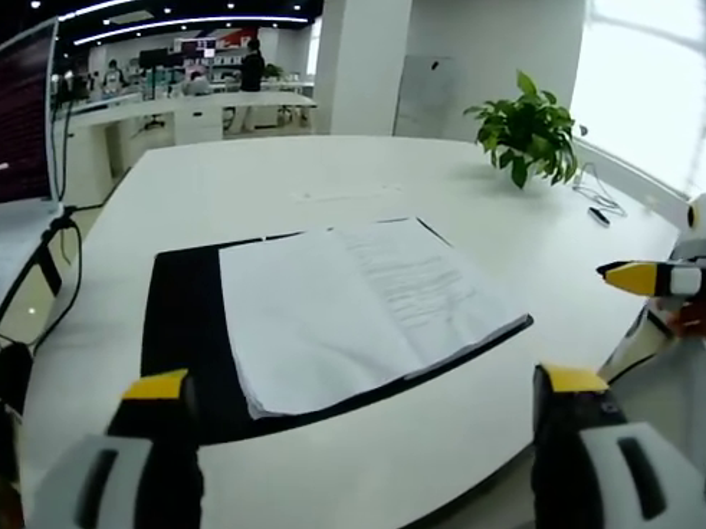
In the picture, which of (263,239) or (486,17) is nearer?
(263,239)

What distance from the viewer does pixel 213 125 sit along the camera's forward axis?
197.0cm

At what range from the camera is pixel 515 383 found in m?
0.292

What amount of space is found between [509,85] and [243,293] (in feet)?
9.732

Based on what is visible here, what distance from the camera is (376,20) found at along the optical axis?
219.6cm

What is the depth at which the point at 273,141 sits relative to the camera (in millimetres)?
1003

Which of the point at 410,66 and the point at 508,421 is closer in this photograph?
the point at 508,421

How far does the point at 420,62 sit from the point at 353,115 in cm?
124.8

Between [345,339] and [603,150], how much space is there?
2.477m

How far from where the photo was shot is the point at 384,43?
2.393 m

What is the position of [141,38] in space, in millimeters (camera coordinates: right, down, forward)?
(-4796, -4782, 3982)

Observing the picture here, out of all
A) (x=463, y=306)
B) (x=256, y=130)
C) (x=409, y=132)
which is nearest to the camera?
(x=463, y=306)

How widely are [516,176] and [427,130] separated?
2884 mm

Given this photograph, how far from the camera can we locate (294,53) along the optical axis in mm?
5574

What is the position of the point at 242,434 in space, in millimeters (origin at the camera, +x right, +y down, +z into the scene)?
(-99, 155, 228)

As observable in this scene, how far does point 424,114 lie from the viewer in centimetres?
324.0

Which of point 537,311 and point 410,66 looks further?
point 410,66

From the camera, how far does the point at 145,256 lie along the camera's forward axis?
407 mm

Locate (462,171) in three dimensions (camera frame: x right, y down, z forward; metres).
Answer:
(0.369, -0.309, 0.941)

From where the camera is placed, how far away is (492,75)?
2.326m

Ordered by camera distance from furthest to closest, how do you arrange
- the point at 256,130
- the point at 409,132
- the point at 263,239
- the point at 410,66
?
1. the point at 256,130
2. the point at 409,132
3. the point at 410,66
4. the point at 263,239

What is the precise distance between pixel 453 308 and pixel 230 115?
4674mm

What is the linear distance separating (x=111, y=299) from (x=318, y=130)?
118.49 inches
